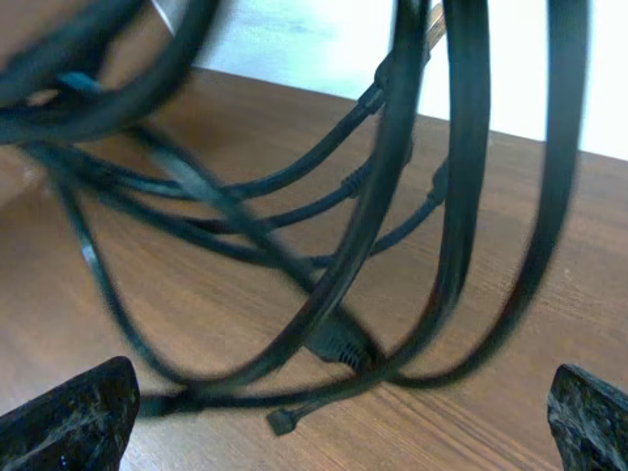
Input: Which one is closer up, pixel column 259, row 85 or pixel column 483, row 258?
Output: pixel column 483, row 258
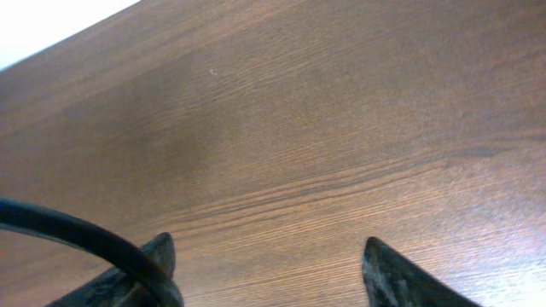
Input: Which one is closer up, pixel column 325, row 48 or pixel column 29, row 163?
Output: pixel column 325, row 48
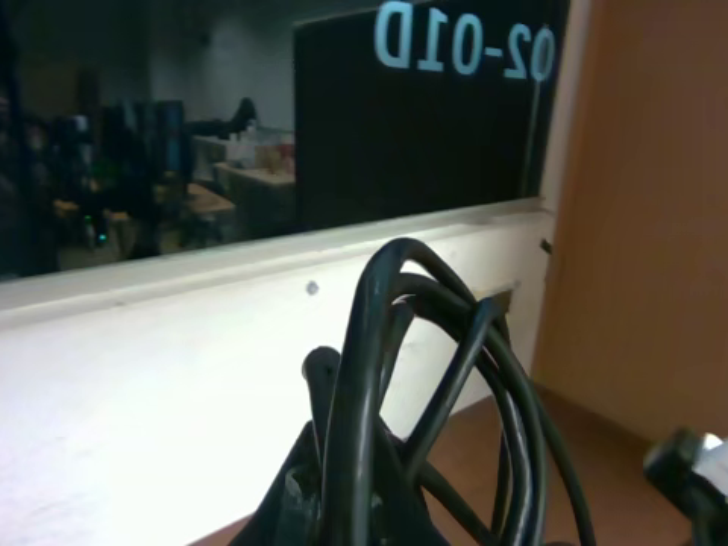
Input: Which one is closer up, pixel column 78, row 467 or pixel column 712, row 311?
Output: pixel column 78, row 467
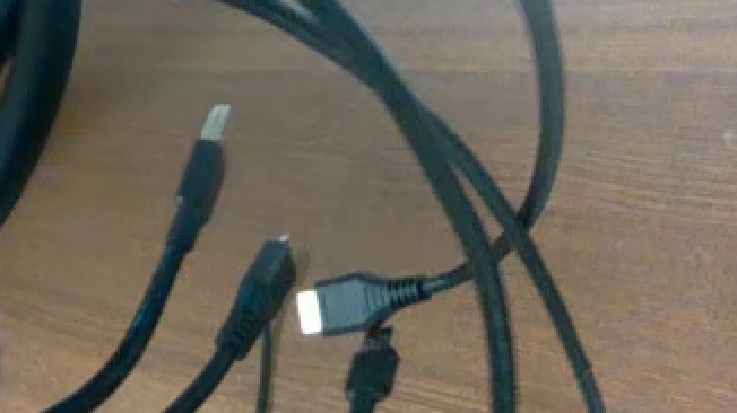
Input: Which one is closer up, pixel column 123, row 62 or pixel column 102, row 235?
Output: pixel column 102, row 235
